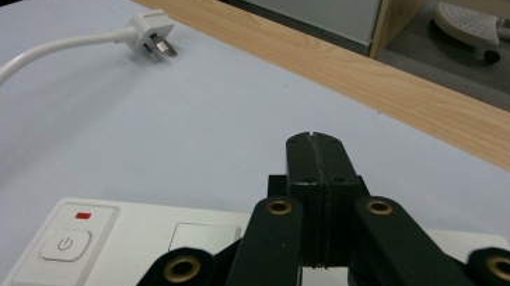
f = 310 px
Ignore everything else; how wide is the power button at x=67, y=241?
1.9 centimetres
